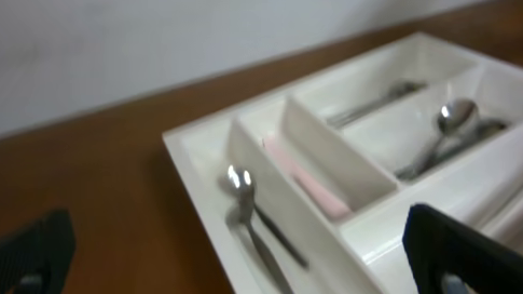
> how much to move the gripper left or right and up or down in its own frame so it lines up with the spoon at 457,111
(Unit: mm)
right by 266; down by 129
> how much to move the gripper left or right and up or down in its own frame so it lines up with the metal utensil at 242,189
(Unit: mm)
right by 1; down by 190
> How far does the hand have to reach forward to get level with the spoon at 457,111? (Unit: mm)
308
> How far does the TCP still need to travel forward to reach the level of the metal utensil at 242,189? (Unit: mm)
237
